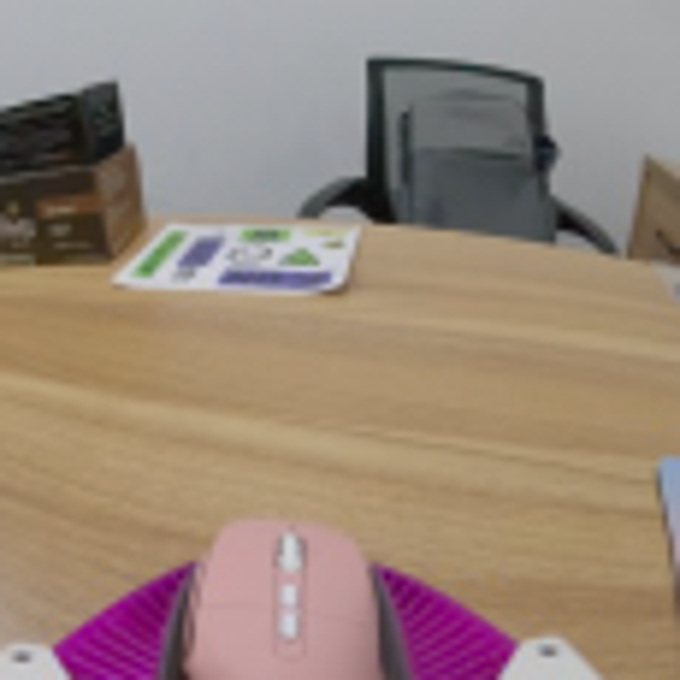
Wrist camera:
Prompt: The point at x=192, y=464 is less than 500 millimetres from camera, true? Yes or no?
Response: Yes

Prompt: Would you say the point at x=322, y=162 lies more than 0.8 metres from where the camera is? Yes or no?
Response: Yes

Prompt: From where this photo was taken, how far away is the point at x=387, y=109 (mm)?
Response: 1100 millimetres

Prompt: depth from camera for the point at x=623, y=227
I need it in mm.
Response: 1544 millimetres

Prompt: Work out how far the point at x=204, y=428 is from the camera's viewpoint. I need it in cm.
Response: 27.3 centimetres

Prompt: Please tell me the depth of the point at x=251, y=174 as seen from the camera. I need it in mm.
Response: 1661 millimetres

